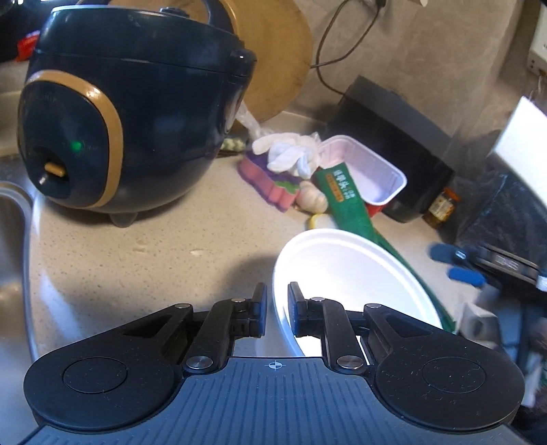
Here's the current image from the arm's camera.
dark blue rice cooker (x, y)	(x=129, y=113)
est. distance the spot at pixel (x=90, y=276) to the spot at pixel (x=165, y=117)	0.137 m
